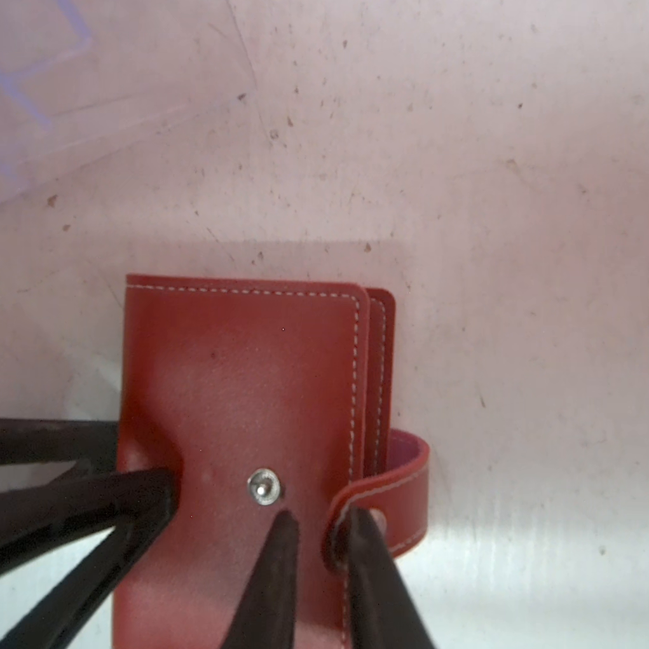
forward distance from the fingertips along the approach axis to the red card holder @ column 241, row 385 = 3.2cm.
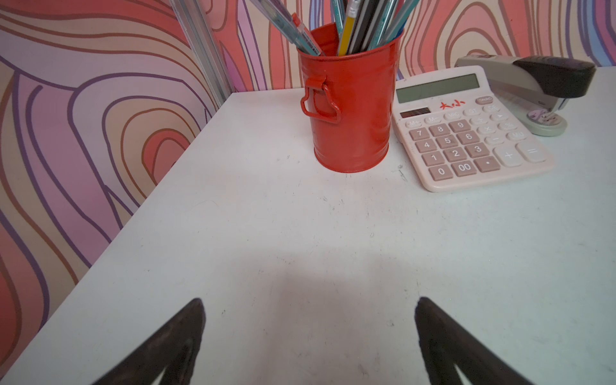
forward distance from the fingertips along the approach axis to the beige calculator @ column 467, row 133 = 16.2cm.
